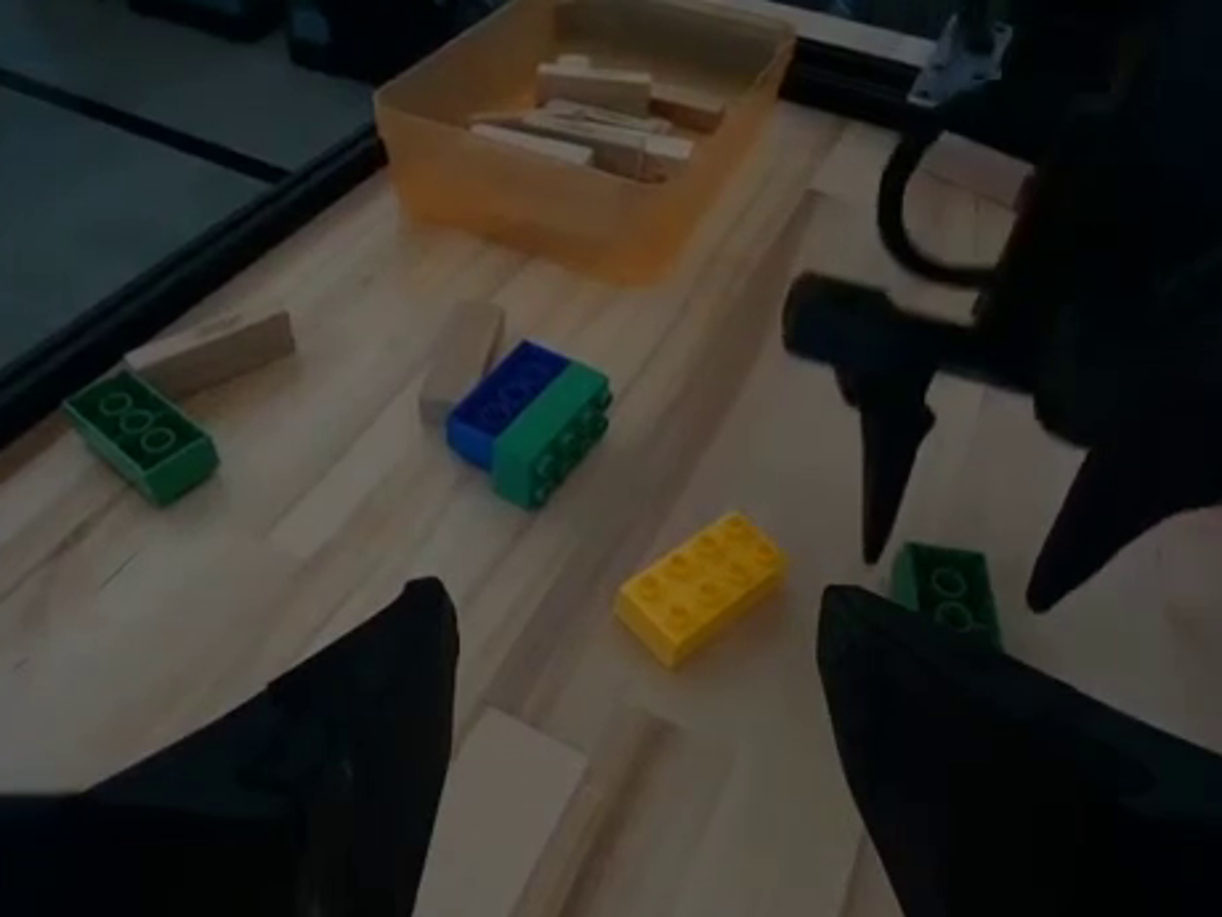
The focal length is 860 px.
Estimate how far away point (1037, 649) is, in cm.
34.1
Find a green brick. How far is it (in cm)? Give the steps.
Pixel: (144, 434)
Endpoints: (114, 465), (171, 402)
Apparent span = √((171 − 114)² + (465 − 402)²) = 85 px
Real span ≈ 3.6 cm
Distance from the camera = focal length × real span / apparent span = 860 × 3.6 / 85 = 36.4 cm
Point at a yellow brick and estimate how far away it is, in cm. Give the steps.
Pixel: (715, 575)
Endpoints: (673, 551), (729, 622)
Apparent span = √((729 − 673)² + (622 − 551)²) = 90 px
Real span ≈ 3.4 cm
Distance from the camera = focal length × real span / apparent span = 860 × 3.4 / 90 = 32.5 cm
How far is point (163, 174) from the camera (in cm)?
204.6
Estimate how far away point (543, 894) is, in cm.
27.1
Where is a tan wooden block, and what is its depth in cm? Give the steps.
Pixel: (197, 357)
Endpoints: (145, 378), (288, 321)
Apparent span = √((288 − 145)² + (378 − 321)²) = 154 px
Real span ≈ 7.0 cm
Distance from the camera = focal length × real span / apparent span = 860 × 7.0 / 154 = 39.1 cm
